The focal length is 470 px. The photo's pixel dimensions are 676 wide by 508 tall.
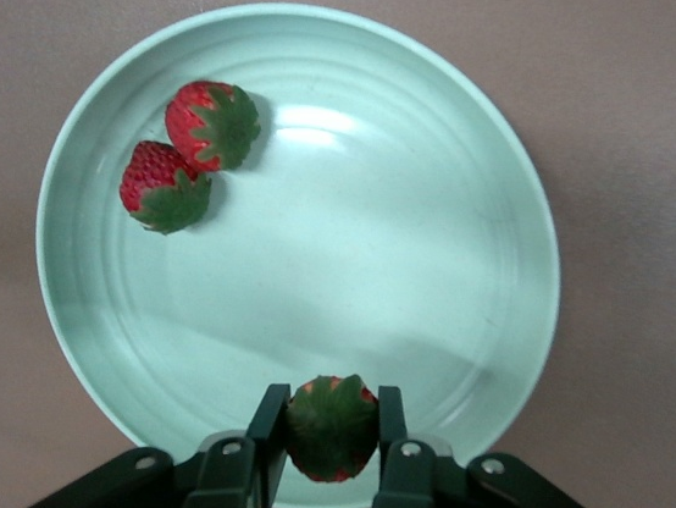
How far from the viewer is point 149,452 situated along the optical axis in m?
0.114

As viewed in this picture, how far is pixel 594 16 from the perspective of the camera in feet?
0.517

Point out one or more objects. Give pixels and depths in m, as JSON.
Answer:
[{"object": "dark green leafy cap", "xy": [331, 428], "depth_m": 0.140}]

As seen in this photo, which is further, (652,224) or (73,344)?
(73,344)

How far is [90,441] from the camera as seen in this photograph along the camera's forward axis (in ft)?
0.817

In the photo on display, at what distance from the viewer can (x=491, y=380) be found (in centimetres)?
18.4

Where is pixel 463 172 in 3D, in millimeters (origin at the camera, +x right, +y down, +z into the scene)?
(46, -30, 172)

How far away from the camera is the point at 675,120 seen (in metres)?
0.162

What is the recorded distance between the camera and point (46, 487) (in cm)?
26.4

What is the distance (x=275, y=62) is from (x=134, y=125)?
0.197 feet

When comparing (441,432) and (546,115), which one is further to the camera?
(441,432)

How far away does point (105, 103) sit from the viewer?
0.174m

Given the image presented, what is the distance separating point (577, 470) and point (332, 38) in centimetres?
20.8

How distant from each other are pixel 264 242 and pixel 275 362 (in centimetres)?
5.4

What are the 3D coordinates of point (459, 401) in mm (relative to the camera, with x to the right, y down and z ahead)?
(50, 60, 191)

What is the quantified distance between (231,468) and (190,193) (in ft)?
0.337

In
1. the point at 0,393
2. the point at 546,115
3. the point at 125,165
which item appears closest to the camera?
the point at 546,115

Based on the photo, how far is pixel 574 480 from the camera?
20.8 cm
